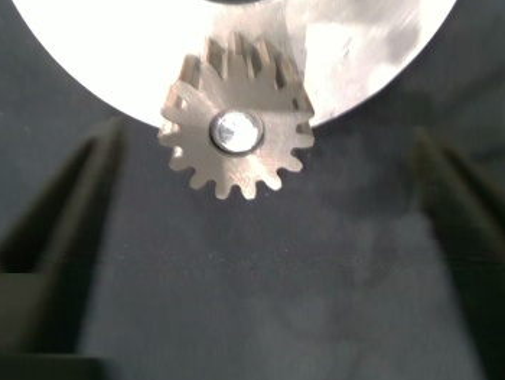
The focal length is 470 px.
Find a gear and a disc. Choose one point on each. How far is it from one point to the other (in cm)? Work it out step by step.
Gear: at (235, 111), depth ≈ 11.3 cm
Disc: at (354, 16), depth ≈ 14.0 cm
Difference in the image plane ≈ 4.8 cm
Depth difference = 14.0 - 11.3 = 2.7 cm
Straight-line distance = √(difference in the image plane² + depth difference²) = √(4.8² + 2.7²) = 5.5 cm
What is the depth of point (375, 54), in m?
0.15
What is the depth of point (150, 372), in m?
0.22
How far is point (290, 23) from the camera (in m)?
0.14
